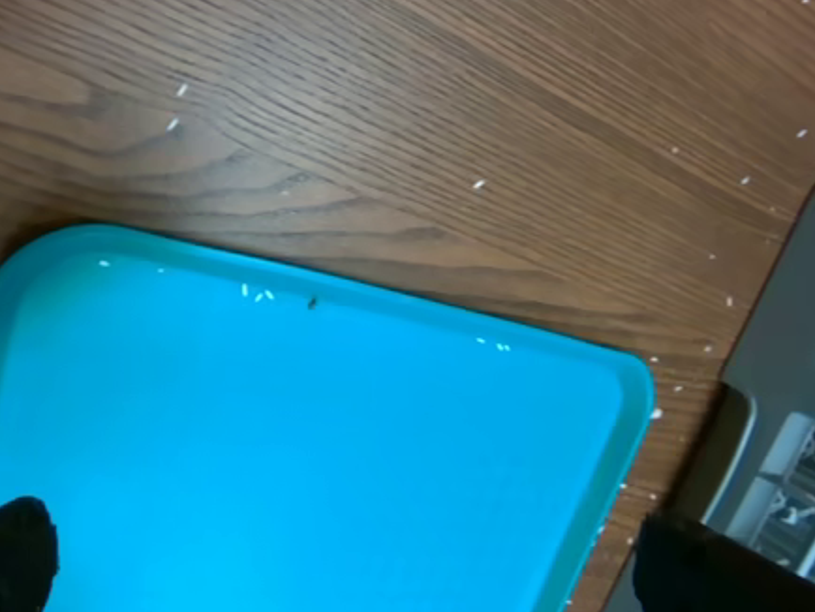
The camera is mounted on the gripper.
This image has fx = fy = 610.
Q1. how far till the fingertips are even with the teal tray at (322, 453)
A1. 20 cm or so.

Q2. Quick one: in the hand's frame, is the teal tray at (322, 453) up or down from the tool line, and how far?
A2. Go 15 cm down.

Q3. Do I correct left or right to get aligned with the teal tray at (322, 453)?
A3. Left, no doubt.

